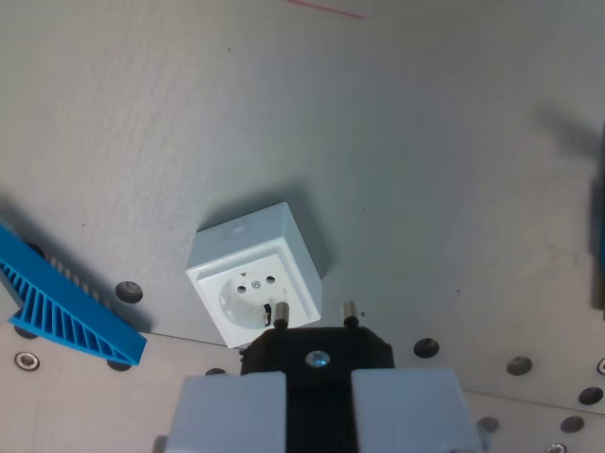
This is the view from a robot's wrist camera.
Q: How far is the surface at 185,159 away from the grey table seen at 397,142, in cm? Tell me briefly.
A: Somewhere around 12 centimetres.
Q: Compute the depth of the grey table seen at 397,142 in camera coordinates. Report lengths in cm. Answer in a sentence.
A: It's about 34 centimetres away.
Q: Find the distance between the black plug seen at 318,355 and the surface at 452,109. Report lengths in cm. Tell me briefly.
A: Somewhere around 24 centimetres.
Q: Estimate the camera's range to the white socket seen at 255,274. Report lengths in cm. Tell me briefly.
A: Maybe 34 centimetres.
